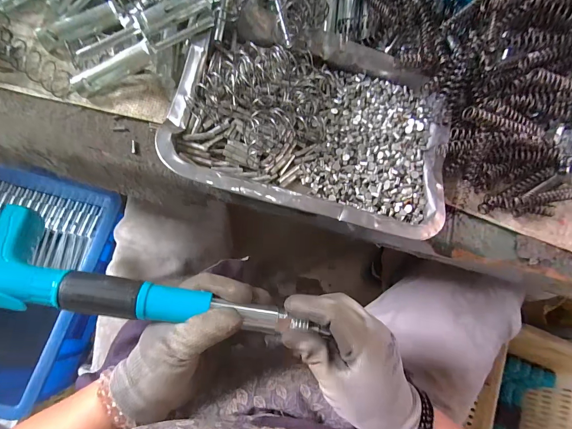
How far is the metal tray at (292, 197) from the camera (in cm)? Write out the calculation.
Endpoints: (170, 105), (446, 212)
Physical span ≈ 27.0 cm
Apparent span = √((446 - 170)² + (212 - 105)²) = 296 px
Focal length ≈ 320 px
Distance = focal length · physical span / apparent span = 320 · 27.0 / 296 = 29.2 cm
